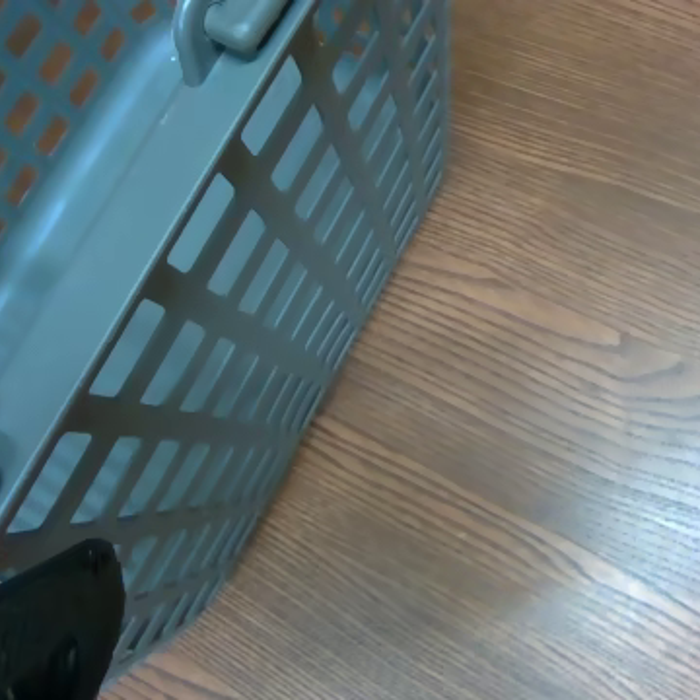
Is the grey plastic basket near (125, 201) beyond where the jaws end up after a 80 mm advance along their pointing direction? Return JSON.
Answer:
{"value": false}
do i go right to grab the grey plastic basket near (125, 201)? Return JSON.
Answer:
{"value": false}
